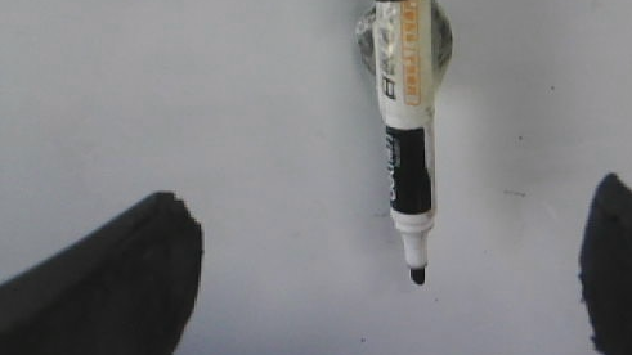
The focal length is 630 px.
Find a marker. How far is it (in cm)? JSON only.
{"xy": [406, 39], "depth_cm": 17.4}
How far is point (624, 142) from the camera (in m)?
0.217
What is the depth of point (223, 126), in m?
0.217
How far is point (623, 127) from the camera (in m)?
0.215
